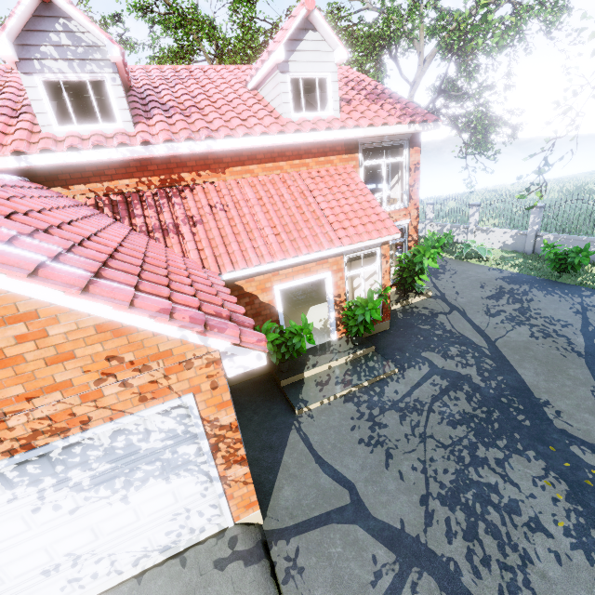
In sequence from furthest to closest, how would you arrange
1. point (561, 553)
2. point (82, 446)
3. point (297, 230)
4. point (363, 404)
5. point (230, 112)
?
point (230, 112) → point (297, 230) → point (363, 404) → point (561, 553) → point (82, 446)

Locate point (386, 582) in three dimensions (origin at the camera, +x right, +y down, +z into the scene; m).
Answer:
(1.20, 3.86, 4.03)

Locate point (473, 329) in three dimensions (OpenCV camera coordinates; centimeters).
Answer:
(566, 103, 955)

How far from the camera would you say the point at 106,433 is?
11.6ft

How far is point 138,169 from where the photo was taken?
7766mm

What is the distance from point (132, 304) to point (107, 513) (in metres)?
2.99

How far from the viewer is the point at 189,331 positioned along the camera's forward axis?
10.3 ft

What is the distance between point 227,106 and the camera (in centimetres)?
891

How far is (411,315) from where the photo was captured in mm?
10945

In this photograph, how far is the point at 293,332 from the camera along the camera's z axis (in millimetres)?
7121

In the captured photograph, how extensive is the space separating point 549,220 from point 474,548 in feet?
70.8

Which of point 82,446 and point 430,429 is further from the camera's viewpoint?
point 430,429

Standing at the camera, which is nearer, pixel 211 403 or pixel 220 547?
pixel 211 403

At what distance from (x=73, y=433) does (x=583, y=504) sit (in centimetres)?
721

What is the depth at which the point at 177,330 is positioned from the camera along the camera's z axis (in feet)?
10.2

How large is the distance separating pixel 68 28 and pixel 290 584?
11.3 metres

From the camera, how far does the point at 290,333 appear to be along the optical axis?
714cm

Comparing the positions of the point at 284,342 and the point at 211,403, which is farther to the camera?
the point at 284,342

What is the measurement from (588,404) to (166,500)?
8290 millimetres

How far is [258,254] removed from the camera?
7570 millimetres

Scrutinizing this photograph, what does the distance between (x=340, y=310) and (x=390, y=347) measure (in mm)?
1923

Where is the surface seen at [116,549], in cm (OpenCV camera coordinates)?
(-247, 345, 407)

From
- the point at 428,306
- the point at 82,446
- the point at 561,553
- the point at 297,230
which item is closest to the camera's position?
the point at 82,446
